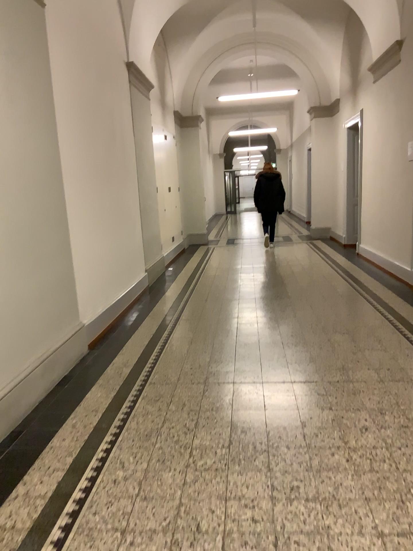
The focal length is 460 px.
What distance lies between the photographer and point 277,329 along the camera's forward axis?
4305 mm

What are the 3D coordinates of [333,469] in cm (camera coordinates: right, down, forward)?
(61, 95, 217)

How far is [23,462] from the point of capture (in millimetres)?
2318

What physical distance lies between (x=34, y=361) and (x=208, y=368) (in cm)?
123

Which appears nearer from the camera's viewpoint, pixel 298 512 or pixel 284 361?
pixel 298 512

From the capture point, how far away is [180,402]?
2.92m

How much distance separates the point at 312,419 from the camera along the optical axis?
2.63 m

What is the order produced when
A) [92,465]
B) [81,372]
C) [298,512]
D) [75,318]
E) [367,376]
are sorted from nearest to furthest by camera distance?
[298,512]
[92,465]
[367,376]
[81,372]
[75,318]

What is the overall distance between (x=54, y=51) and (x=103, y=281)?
2.13 metres

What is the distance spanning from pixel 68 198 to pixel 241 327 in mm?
1954

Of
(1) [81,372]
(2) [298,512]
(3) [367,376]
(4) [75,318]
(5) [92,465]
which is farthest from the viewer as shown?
(4) [75,318]

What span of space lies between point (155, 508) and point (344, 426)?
1170 mm

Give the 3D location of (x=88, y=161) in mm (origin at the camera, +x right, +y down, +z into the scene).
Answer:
(-1100, -1012, 4293)

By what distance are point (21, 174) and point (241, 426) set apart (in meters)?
2.10

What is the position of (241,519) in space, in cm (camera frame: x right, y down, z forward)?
(14, 102, 187)

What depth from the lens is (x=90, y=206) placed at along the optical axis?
4320mm

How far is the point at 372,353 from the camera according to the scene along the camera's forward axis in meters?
3.62

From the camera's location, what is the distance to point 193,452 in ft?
7.75

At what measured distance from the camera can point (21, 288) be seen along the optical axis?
9.61 ft

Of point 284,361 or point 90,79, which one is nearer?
point 284,361

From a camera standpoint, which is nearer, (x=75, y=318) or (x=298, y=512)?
(x=298, y=512)

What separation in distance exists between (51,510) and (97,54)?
3.98 meters

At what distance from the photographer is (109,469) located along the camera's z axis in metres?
2.25
